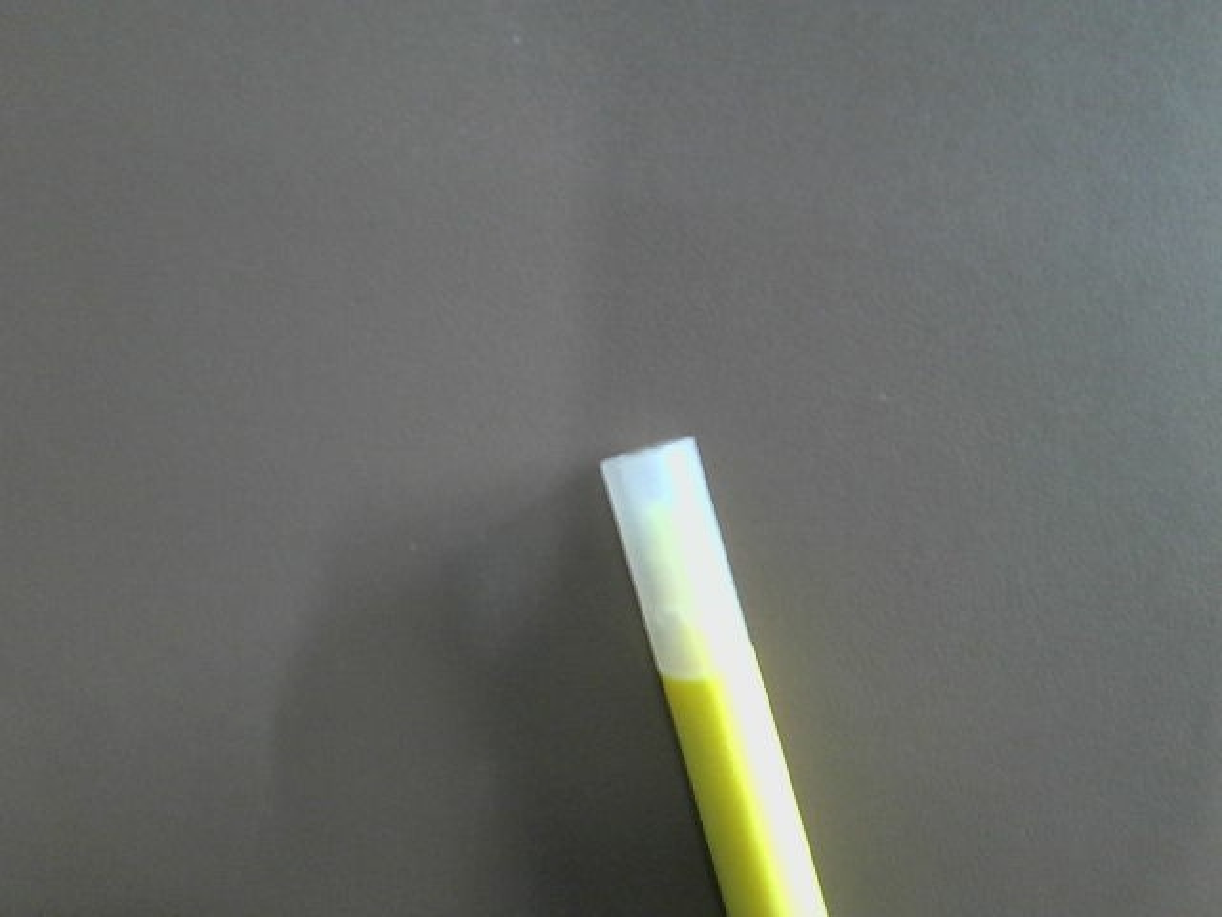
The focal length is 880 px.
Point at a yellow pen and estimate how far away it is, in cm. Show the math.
Position in the image: (701, 648)
Opposite edges: (670, 700), (760, 674)
Apparent size = sqrt((760 - 670)**2 + (700 - 674)**2) = 94 px
Actual size ~ 1.5 cm
Depth = focal length * actual size / apparent size = 880 * 1.5 / 94 = 14.0 cm
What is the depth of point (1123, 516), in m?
0.146
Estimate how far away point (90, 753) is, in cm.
14.9
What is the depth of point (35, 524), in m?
0.148
